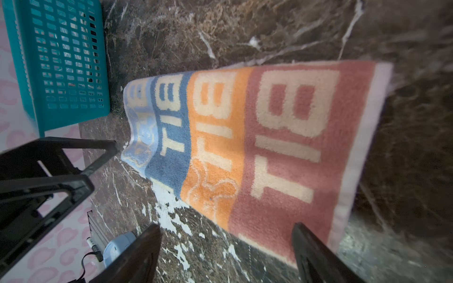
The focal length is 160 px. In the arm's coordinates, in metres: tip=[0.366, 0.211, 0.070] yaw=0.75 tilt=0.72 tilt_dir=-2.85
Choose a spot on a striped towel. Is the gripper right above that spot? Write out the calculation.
Striped towel: pixel (253, 139)
Going straight down, the gripper lands at: (253, 204)
Gap right in the image ≈ -0.001 m
Gap up in the image ≈ 0.047 m
Image right, in the arm's axes = (cos(yaw), sin(yaw)) = (cos(0.75), sin(0.75)) = (0.732, 0.682)
Image up, in the arm's axes = (-sin(yaw), cos(yaw)) = (-0.682, 0.732)
Move = gap right × image right + gap up × image up = -0.001 × (0.732, 0.682) + 0.047 × (-0.682, 0.732) = (-0.033, 0.034) m
Target = tip + move = (0.366, 0.211) + (-0.033, 0.034) = (0.333, 0.245) m
Length of the move = √((-0.033)² + 0.034²) = 0.047 m
Lined up (within 0.02 m)? 0.047 ≥ 0.02, so no
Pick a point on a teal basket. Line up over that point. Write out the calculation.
Teal basket: pixel (55, 31)
Going straight down, the gripper lands at: (253, 204)
Gap right in the image ≈ -0.301 m
Gap up in the image ≈ 0.176 m
Image right, in the arm's axes = (cos(yaw), sin(yaw)) = (cos(0.75), sin(0.75)) = (0.732, 0.682)
Image up, in the arm's axes = (-sin(yaw), cos(yaw)) = (-0.682, 0.732)
Move = gap right × image right + gap up × image up = -0.301 × (0.732, 0.682) + 0.176 × (-0.682, 0.732) = (-0.340, -0.076) m
Target = tip + move = (0.366, 0.211) + (-0.340, -0.076) = (0.026, 0.135) m
Length of the move = √((-0.340)² + (-0.076)²) = 0.348 m
Lined up before moving (within 0.02 m)? 0.348 ≥ 0.02, so no
